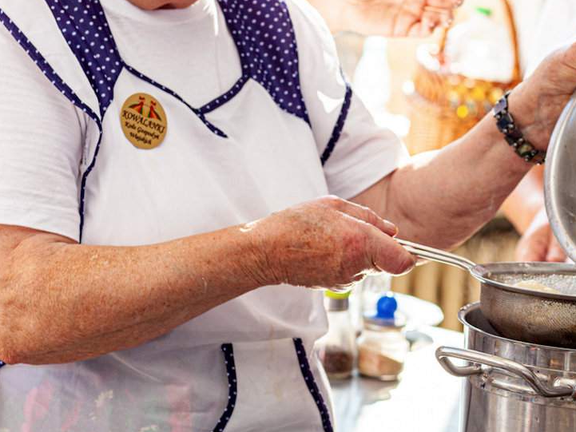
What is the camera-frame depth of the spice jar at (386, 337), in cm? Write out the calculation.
Opposite edges: (384, 294), (384, 381)
Physical size across the line of sight: about 14.3 cm
Apparent size = 381 - 294 = 87 px
Focal length: about 1220 px
Distance from the camera = focal length * physical size / apparent size = 1220 * 14.3 / 87 = 200.5 cm
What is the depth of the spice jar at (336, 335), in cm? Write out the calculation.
Opposite edges: (337, 290), (337, 381)
Physical size across the line of sight: about 14.8 cm
Apparent size = 381 - 290 = 91 px
Distance from the camera = focal length * physical size / apparent size = 1220 * 14.8 / 91 = 198.4 cm
